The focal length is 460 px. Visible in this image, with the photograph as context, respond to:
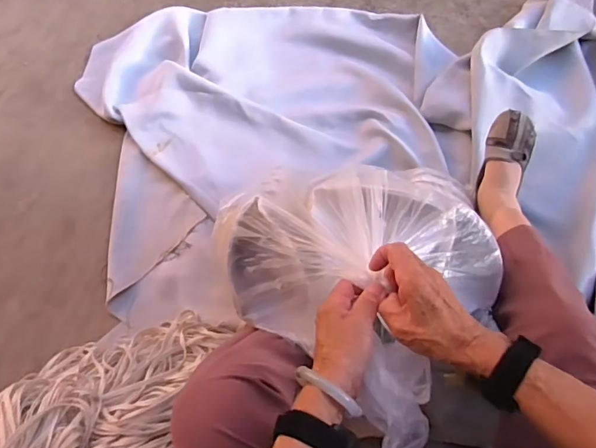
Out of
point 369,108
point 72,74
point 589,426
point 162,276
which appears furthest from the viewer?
point 72,74

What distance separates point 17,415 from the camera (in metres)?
0.693

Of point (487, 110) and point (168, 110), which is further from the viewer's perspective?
point (168, 110)

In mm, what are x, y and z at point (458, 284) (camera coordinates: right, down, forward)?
(207, 77, 599)

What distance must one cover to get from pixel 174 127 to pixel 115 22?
1.517 feet

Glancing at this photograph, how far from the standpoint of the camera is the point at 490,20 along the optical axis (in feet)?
3.888

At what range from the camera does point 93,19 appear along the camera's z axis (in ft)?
4.178

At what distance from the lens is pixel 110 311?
0.934 m

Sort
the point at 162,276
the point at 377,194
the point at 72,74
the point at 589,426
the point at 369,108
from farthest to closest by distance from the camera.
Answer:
1. the point at 72,74
2. the point at 369,108
3. the point at 162,276
4. the point at 377,194
5. the point at 589,426

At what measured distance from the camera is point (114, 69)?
1.146 meters

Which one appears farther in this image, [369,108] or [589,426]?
[369,108]

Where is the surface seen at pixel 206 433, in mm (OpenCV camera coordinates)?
(-87, 199, 464)

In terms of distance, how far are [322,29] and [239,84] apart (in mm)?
278

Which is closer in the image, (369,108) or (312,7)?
(369,108)

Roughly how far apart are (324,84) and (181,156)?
1.246 feet

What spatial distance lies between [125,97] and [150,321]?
0.548m

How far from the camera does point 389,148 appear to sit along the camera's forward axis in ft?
3.237

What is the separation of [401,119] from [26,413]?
33.80 inches

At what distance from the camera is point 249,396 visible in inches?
19.19

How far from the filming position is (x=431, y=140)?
0.988m

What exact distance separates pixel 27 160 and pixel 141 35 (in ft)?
1.355

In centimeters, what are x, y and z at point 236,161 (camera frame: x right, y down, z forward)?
(-13.2, -13.7, 100.7)

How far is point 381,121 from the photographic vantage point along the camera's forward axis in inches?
40.31
